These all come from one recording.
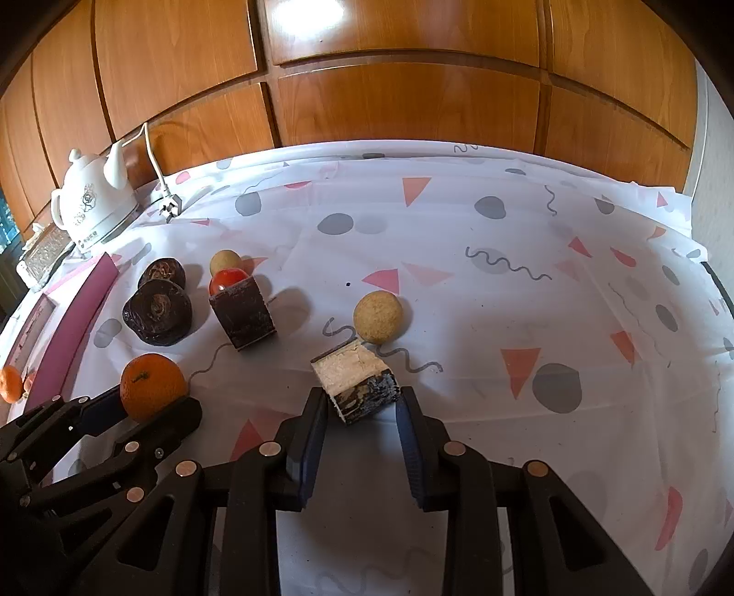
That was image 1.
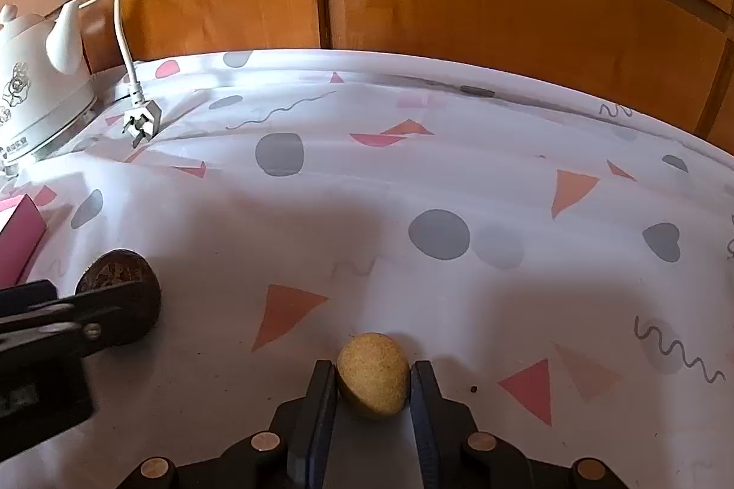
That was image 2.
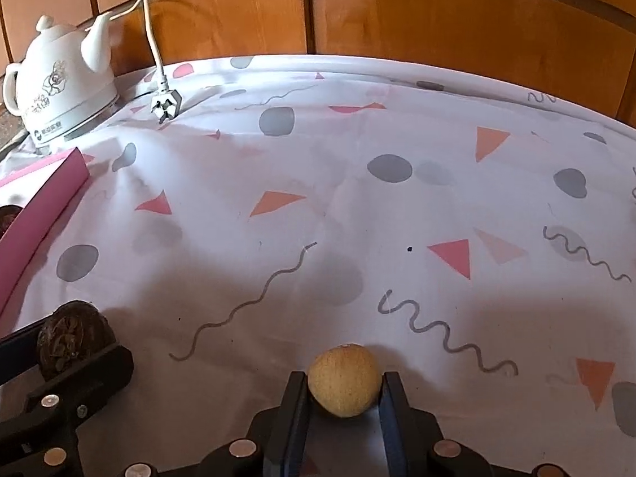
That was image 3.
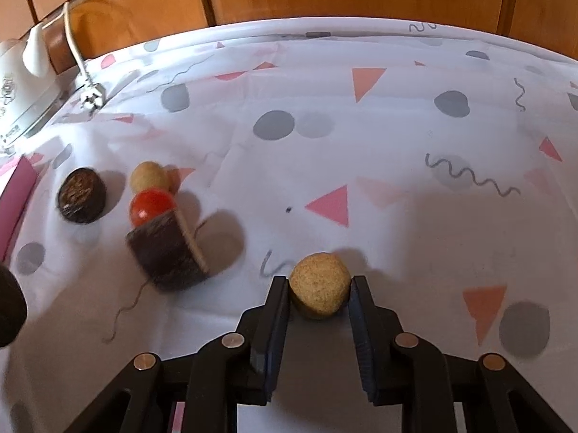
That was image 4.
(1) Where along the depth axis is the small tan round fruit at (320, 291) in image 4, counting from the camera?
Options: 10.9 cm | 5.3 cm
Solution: 10.9 cm
